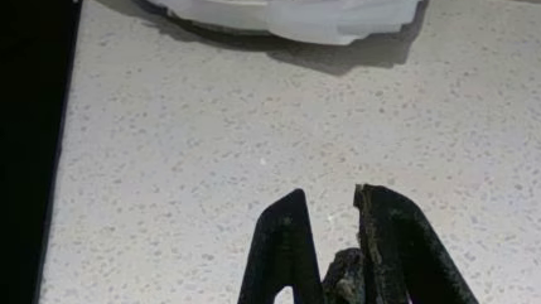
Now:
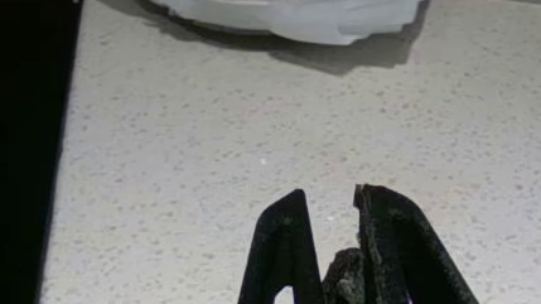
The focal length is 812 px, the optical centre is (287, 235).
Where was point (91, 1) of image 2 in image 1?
[90, 2]
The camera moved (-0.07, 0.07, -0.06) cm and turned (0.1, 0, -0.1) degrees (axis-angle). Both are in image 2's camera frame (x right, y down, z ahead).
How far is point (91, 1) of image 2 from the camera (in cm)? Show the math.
In image 1: (90, 2)
Lens distortion: small
Without the rotation = (90, 2) rotated by (-0.1, 0, 0.1) degrees = (91, 3)
Disparity in y = 3 − 1 = 2 px, too small to triangulate
Estimated depth ≈ 53.1 cm
